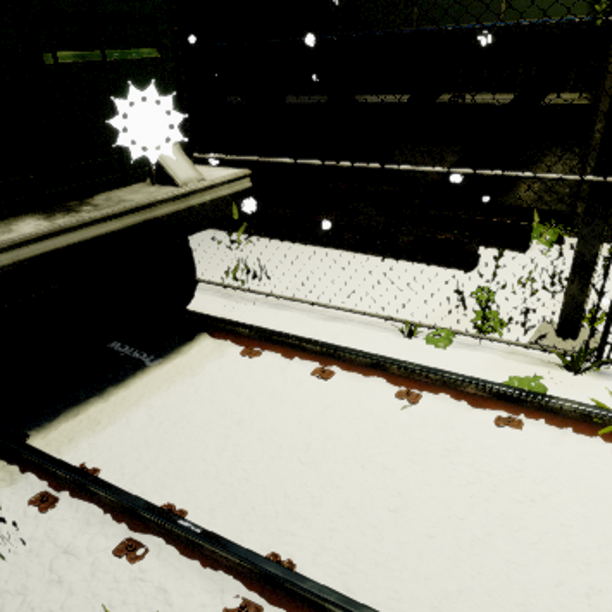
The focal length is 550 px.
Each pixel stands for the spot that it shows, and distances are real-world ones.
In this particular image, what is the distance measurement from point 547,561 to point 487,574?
335 mm

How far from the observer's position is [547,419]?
369 centimetres

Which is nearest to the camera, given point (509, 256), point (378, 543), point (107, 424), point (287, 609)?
point (287, 609)

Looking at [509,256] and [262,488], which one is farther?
[509,256]

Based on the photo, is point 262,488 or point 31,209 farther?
point 31,209

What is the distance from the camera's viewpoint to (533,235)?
7.66 metres

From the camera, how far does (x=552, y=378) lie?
14.0 feet

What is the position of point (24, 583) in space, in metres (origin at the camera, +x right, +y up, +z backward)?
(-1.41, -1.39, -2.53)

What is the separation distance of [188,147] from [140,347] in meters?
1.74

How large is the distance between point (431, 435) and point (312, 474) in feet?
2.83

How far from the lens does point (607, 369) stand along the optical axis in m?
4.59

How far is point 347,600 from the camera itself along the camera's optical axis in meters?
2.24

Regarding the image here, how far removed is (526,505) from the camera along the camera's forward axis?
9.91ft

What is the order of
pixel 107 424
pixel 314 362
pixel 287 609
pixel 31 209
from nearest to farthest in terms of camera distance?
pixel 287 609, pixel 31 209, pixel 107 424, pixel 314 362

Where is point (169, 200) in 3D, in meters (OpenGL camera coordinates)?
(-0.96, 0.71, -3.94)

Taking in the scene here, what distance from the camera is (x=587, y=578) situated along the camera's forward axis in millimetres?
2563

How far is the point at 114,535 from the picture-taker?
9.09 feet

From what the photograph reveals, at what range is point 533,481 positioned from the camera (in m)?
3.18

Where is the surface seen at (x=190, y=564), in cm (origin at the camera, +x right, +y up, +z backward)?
(-58, -130, -260)

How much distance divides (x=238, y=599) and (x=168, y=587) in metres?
0.36

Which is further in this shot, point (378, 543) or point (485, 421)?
point (485, 421)

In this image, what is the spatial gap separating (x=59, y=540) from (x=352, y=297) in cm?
419

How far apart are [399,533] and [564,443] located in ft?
4.49
